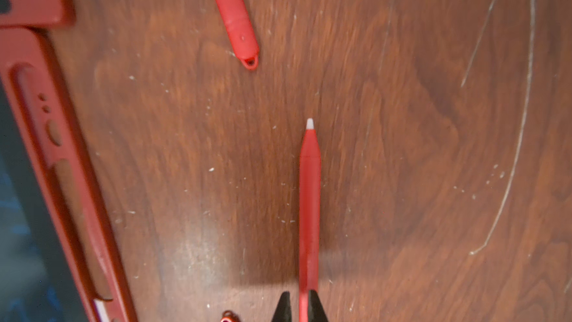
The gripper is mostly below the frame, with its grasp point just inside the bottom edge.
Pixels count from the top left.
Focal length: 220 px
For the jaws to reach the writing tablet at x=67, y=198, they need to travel 9 cm left, 4 cm up and 1 cm forward.
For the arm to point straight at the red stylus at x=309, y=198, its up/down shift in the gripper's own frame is 4 cm up.
